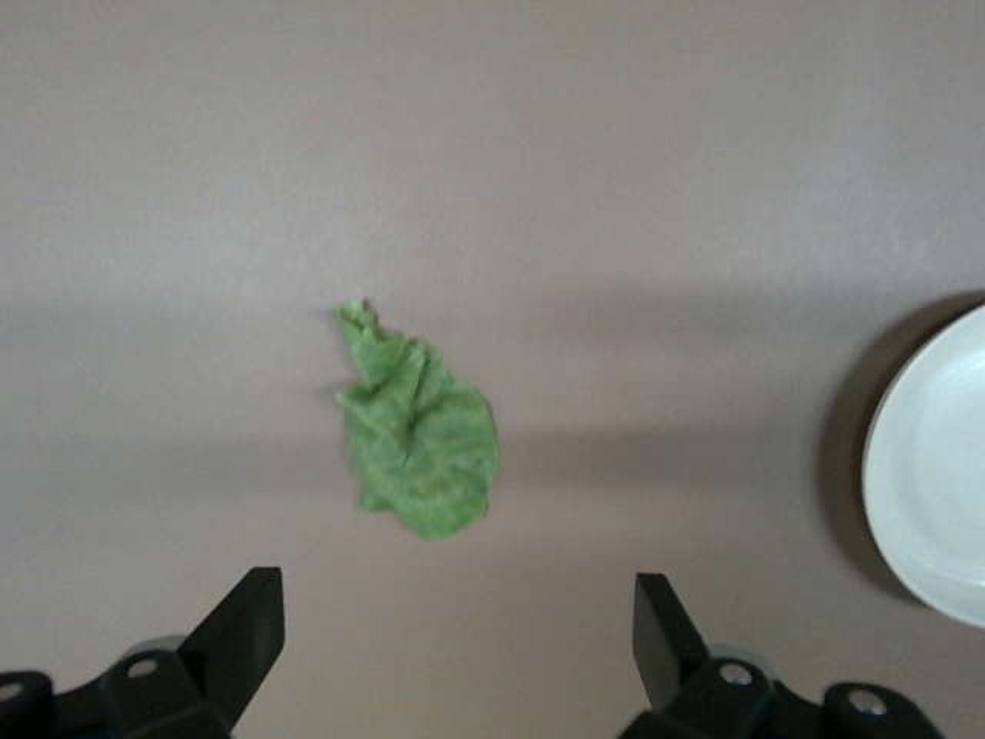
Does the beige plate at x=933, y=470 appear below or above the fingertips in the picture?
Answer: Above.
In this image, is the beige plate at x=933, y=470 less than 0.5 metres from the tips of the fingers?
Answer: Yes.
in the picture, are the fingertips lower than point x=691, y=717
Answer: No.
